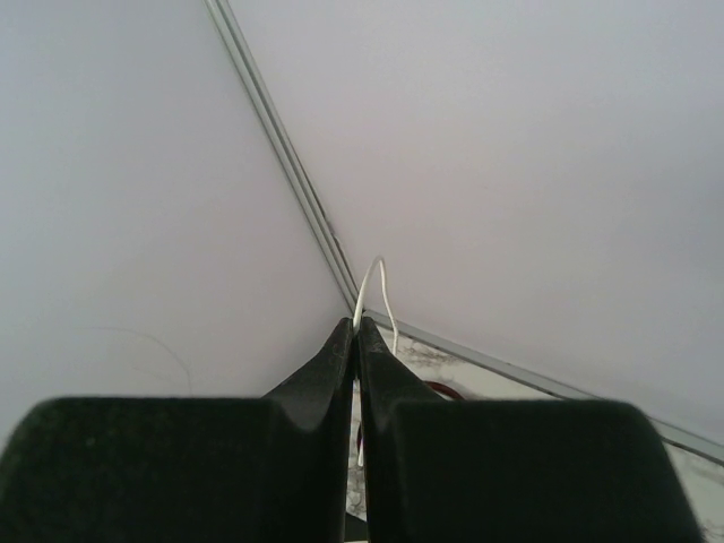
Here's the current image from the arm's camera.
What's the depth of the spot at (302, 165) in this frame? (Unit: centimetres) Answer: 89.6 centimetres
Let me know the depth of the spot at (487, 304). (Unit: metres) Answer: 0.781 metres
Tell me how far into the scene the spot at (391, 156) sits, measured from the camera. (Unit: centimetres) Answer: 70.7 centimetres
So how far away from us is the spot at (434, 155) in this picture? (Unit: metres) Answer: 0.645 metres
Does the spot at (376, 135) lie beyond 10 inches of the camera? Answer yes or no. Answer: Yes
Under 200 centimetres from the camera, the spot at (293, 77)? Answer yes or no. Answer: Yes
